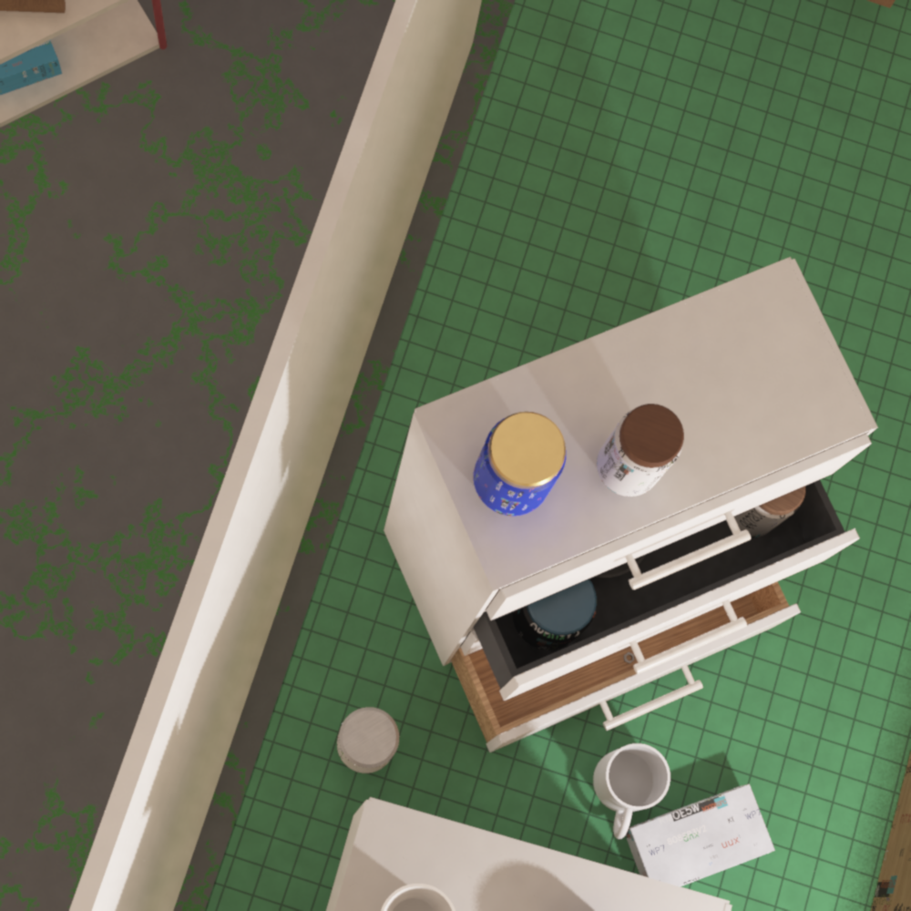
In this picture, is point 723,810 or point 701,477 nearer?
point 701,477

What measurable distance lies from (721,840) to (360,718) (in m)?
0.49

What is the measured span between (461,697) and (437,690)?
3.2 cm

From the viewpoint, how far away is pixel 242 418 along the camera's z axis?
318.5cm

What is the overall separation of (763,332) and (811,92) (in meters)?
0.86

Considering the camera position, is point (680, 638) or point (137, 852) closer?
point (137, 852)

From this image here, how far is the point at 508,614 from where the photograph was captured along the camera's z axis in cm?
211.6

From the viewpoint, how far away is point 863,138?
8.649ft

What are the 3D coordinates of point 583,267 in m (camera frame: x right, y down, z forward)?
(0.176, -0.259, 2.556)

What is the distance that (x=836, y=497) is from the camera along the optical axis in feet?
8.24

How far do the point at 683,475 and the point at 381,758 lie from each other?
63.0 centimetres

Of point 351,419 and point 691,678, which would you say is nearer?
point 691,678

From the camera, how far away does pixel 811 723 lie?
2437 mm

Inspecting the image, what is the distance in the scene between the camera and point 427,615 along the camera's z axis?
2.36m

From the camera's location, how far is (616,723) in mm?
2331

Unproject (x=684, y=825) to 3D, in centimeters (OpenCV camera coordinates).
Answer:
(28.9, 46.8, 234.1)

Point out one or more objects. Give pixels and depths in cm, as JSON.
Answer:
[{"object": "box", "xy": [701, 838], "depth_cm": 233.9}, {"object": "can", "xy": [367, 740], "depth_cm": 227.4}]

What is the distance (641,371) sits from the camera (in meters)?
1.88
